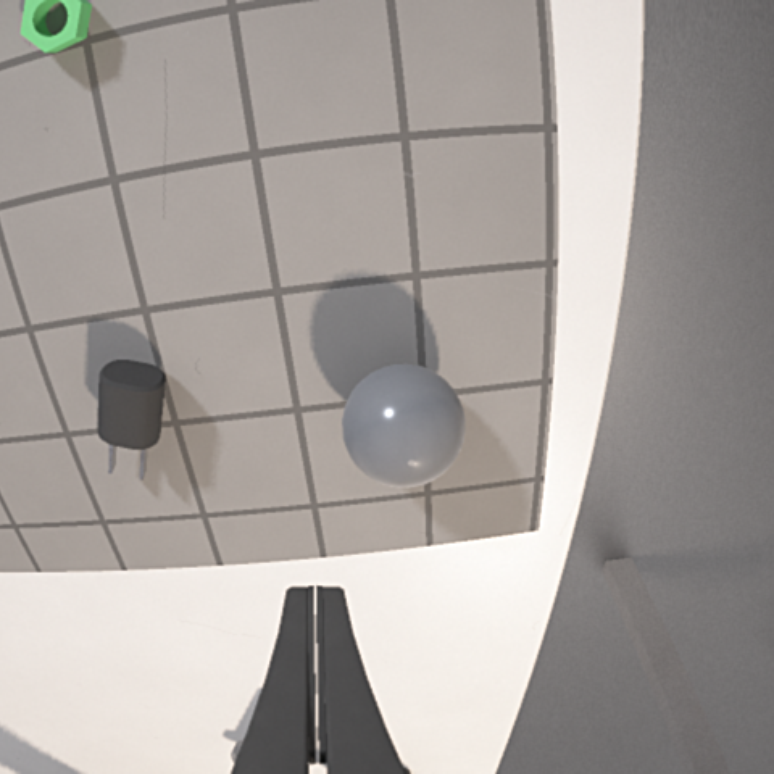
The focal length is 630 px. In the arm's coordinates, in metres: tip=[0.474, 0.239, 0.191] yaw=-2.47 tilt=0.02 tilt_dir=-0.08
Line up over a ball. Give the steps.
Ball: at (403, 426)
Spot straight below the gripper: (316, 319)
Error right in the image: about 0.028 m
Error up in the image: about -0.020 m
Image right, in the arm's axes = (cos(yaw), sin(yaw)) = (cos(-2.47), sin(-2.47)) = (-0.783, -0.622)
Image up, in the arm's axes = (-sin(yaw), cos(yaw)) = (0.622, -0.783)
Move = error right * image right + error up * image up = 0.028 * (-0.783, -0.622) + (-0.020) * (0.622, -0.783) = (-0.034, -0.002) m
Target = tip + move = (0.474, 0.239) + (-0.034, -0.002) = (0.440, 0.237) m
Length of the move = sqrt((-0.034)^2 + (-0.002)^2) = 0.034 m
Lined up before the move (within 0.02 m)? 0.034 >= 0.02, so no
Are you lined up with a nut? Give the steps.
Nut: at (41, 31)
Spot straight below the gripper: (316, 319)
Error right in the image: about -0.085 m
Error up in the image: about 0.105 m
Image right, in the arm's axes = (cos(yaw), sin(yaw)) = (cos(-2.47), sin(-2.47)) = (-0.783, -0.622)
Image up, in the arm's axes = (-sin(yaw), cos(yaw)) = (0.622, -0.783)
Move = error right * image right + error up * image up = -0.085 * (-0.783, -0.622) + 0.105 * (0.622, -0.783) = (0.132, -0.029) m
Target = tip + move = (0.474, 0.239) + (0.132, -0.029) = (0.606, 0.210) m
Length of the move = sqrt(0.132^2 + (-0.029)^2) = 0.135 m
Lined up (within 0.02 m)? 0.135 >= 0.02, so no
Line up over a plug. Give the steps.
Plug: at (131, 408)
Spot straight below the gripper: (316, 319)
Error right in the image: about -0.064 m
Error up in the image: about -0.024 m
Image right, in the arm's axes = (cos(yaw), sin(yaw)) = (cos(-2.47), sin(-2.47)) = (-0.783, -0.622)
Image up, in the arm's axes = (-sin(yaw), cos(yaw)) = (0.622, -0.783)
Move = error right * image right + error up * image up = -0.064 * (-0.783, -0.622) + (-0.024) * (0.622, -0.783) = (0.035, 0.059) m
Target = tip + move = (0.474, 0.239) + (0.035, 0.059) = (0.509, 0.298) m
Length of the move = sqrt(0.035^2 + 0.059^2) = 0.069 m
Lined up before the move (within 0.02 m)? 0.069 >= 0.02, so no
